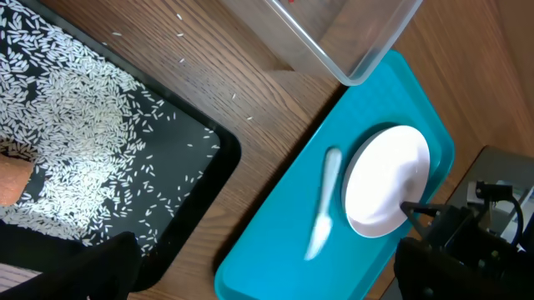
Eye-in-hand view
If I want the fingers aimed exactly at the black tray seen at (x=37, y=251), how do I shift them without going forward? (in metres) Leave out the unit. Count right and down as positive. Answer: -0.202, 0.111
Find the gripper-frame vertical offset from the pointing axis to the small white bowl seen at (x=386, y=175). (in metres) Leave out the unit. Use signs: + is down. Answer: 0.155
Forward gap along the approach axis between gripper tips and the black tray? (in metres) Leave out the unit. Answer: 0.102
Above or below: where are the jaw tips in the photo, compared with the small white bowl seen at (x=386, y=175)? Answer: below
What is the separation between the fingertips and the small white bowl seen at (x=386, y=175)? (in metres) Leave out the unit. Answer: 0.390
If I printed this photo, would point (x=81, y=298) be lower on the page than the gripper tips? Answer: yes
